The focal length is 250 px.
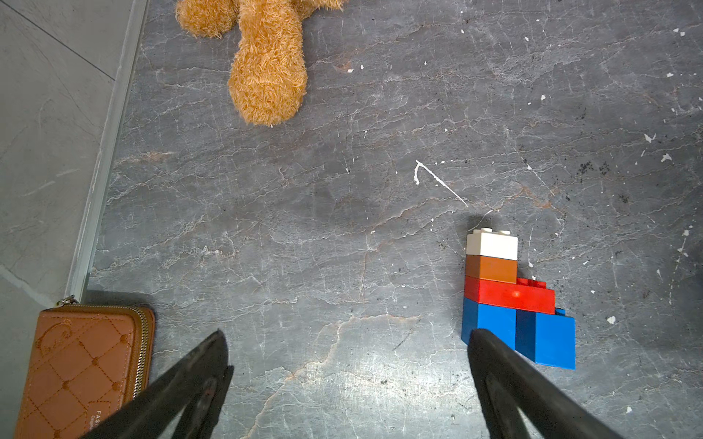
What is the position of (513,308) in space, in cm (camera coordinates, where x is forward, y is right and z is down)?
(20.9, 13.8, 7.8)

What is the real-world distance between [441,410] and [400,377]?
46 millimetres

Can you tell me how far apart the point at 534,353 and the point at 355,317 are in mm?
154

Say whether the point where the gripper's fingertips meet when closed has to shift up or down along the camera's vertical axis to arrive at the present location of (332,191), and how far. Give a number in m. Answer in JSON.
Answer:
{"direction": "up", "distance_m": 0.069}

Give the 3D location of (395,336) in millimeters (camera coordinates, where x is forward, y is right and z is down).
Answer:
(240, 44, 116)

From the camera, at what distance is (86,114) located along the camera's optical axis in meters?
0.323

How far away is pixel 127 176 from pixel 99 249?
0.079 m

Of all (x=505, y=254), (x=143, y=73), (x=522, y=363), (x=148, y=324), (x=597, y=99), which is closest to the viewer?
(x=522, y=363)

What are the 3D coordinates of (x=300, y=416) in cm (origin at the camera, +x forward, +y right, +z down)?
(23.4, -4.8, 18.4)

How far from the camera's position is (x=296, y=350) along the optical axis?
243 millimetres

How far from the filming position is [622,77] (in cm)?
26.7

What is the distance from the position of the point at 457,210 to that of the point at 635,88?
9.18 inches

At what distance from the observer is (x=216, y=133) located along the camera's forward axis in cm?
28.2

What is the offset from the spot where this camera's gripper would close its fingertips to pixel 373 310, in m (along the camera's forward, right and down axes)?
(0.150, 0.023, 0.043)

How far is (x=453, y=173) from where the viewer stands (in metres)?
0.261

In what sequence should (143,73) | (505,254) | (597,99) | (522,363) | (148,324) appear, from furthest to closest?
(143,73) → (597,99) → (148,324) → (505,254) → (522,363)

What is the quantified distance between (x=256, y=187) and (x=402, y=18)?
0.827 ft

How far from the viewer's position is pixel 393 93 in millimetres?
278

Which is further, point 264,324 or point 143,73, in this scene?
point 143,73

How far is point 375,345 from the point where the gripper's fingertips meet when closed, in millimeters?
164

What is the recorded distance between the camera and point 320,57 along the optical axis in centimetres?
29.0

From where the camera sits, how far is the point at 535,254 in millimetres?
245

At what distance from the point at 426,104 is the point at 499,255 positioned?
0.166 metres

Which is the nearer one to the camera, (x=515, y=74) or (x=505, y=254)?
(x=505, y=254)

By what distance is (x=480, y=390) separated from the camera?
3.54 inches

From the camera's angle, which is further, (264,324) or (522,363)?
(264,324)

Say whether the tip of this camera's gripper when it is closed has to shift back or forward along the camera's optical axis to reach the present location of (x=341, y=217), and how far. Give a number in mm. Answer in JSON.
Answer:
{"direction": "forward", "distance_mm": 165}
